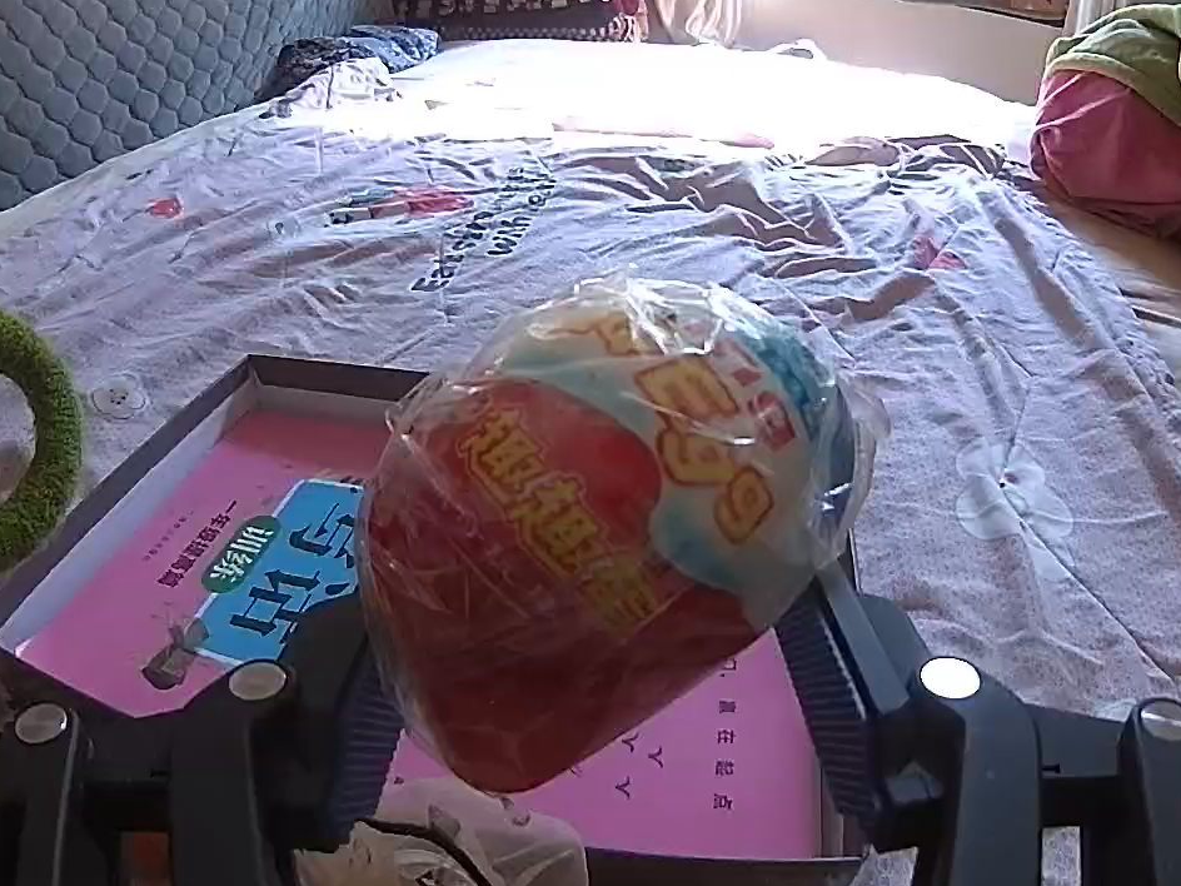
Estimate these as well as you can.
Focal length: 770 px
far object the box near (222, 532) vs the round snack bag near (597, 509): box
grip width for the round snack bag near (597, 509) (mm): 46
